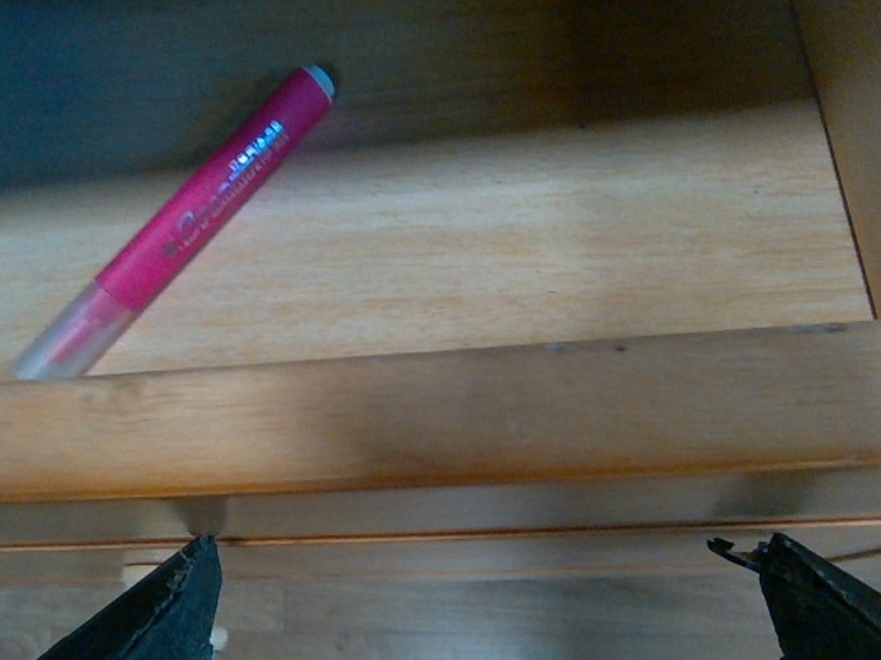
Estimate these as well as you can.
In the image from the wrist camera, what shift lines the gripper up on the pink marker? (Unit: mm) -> Left: 79 millimetres / up: 17 millimetres
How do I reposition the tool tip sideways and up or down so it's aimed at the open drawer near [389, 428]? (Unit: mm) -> Left: 11 millimetres / up: 31 millimetres
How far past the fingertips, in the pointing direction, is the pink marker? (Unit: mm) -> 119 millimetres
